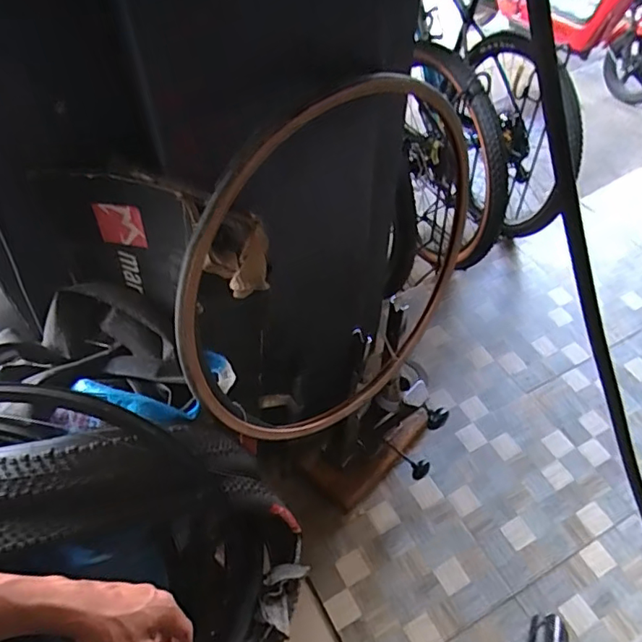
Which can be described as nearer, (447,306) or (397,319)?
(397,319)

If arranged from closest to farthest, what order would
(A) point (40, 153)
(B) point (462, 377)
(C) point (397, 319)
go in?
1. (A) point (40, 153)
2. (C) point (397, 319)
3. (B) point (462, 377)

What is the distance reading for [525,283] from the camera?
1856 mm

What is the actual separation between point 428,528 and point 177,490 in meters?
0.78

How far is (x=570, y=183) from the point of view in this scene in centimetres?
31.7

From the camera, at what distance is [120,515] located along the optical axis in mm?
773

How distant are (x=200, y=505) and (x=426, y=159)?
1333 mm

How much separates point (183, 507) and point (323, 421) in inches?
12.69

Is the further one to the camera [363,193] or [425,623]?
[425,623]

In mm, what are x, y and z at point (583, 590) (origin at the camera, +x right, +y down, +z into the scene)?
(605, 622, 1271)

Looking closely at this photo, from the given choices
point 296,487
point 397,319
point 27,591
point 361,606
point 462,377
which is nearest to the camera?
point 27,591

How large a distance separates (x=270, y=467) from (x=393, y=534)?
347mm

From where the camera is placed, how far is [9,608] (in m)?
0.43

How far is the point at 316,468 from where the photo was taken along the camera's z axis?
1.38 metres

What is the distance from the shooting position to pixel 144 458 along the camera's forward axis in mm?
747

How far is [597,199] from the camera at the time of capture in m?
2.04

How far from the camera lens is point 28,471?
2.291 feet

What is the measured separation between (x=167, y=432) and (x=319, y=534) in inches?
27.43

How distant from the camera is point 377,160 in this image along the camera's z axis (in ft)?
3.32

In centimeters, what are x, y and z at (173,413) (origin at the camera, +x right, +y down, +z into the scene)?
(-22.1, 13.8, 82.2)

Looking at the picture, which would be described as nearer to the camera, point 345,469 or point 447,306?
point 345,469

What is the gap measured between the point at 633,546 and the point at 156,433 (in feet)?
3.90

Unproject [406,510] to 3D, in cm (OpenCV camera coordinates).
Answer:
(21.3, 47.0, 137.1)
